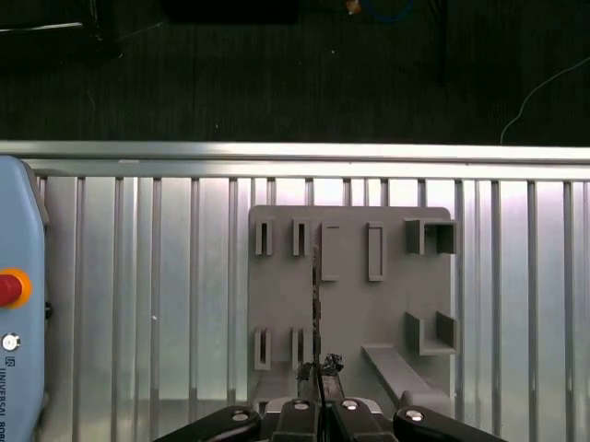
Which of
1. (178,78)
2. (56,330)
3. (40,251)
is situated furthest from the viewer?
(178,78)

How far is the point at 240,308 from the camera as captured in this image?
37.7 cm

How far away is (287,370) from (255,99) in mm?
1001

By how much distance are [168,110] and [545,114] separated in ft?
4.17

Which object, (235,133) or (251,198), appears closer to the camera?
(251,198)

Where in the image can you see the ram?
(316, 304)

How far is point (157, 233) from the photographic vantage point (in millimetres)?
379

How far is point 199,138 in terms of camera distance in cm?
119.2

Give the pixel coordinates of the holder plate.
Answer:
(387,304)

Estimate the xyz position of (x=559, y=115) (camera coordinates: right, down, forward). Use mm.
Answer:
(909, -379, 1237)

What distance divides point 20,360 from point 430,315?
15.57 inches

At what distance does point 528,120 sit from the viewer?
1232 mm

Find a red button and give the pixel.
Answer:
(10, 288)

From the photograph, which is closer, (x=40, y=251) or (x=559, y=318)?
(x=40, y=251)

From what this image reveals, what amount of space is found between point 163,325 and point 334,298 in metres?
0.18

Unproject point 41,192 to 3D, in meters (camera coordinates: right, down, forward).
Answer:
(-0.264, -0.034, 0.377)

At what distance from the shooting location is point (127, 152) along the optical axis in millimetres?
378

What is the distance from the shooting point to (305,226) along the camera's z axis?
1.152 ft

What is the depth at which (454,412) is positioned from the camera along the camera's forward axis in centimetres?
38.0

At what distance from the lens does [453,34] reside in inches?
48.24
